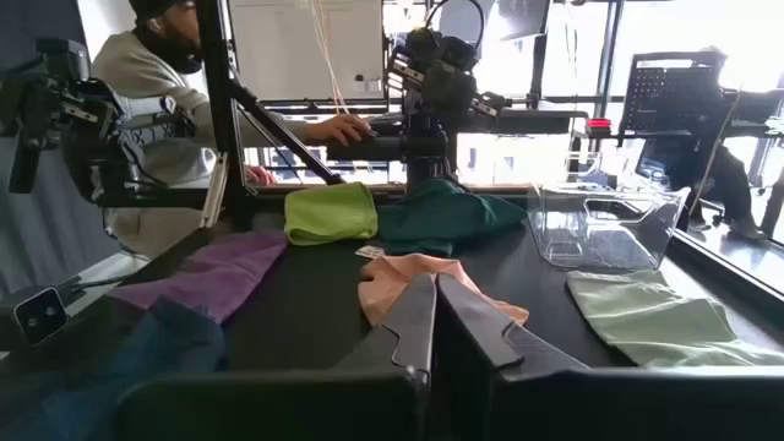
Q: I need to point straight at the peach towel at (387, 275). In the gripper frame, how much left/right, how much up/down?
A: Left 1.0in / down 5.9in.
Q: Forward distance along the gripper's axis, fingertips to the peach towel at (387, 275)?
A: Approximately 11.5in.
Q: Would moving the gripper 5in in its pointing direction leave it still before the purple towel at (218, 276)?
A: Yes.
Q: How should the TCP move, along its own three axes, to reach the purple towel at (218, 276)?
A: Left 8.4in / down 6.1in / forward 11.8in.
